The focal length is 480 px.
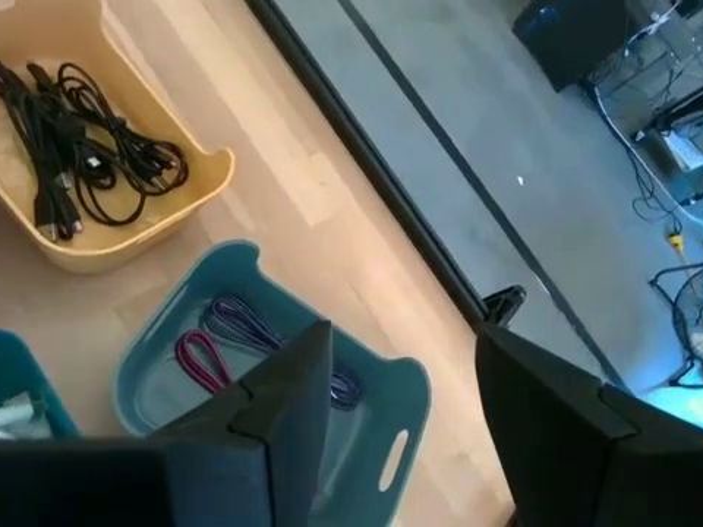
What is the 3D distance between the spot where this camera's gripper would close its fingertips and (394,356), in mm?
359

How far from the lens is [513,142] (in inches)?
85.47

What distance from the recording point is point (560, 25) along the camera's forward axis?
2394mm

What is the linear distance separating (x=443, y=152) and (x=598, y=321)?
0.984m

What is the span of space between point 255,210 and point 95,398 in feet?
0.663

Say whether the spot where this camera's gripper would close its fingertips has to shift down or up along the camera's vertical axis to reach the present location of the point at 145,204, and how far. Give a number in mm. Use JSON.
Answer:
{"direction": "up", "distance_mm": 67}

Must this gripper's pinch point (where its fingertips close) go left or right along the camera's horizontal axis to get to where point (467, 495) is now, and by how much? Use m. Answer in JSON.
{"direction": "right", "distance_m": 0.096}

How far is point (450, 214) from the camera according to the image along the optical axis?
1.809 m

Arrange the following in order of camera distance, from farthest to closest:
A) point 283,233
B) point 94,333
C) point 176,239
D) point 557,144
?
point 557,144 → point 283,233 → point 176,239 → point 94,333

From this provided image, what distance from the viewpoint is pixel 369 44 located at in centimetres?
193.7

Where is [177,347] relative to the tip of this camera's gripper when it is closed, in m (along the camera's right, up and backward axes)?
(-0.144, -0.045, -0.252)

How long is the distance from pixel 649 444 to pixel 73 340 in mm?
365

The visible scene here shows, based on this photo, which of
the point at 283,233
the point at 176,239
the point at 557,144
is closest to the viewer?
the point at 176,239

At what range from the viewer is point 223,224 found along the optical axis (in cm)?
42.3

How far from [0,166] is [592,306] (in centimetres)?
213.1

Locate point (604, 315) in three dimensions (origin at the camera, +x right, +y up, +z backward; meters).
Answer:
(1.104, -0.227, -2.041)

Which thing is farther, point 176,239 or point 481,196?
point 481,196

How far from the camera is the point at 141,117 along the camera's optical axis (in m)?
0.398

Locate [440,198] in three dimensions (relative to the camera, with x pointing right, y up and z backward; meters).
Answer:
(0.340, 0.250, -1.815)

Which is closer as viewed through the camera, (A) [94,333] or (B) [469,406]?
(A) [94,333]

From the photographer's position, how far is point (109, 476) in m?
0.034

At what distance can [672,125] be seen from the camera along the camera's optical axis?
8.660 ft

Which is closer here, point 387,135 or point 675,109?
point 387,135

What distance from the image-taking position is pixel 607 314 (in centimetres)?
205.2

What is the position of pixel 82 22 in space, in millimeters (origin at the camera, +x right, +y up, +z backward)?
(-209, 188, -372)

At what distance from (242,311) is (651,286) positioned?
8.123 ft

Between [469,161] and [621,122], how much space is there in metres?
1.387
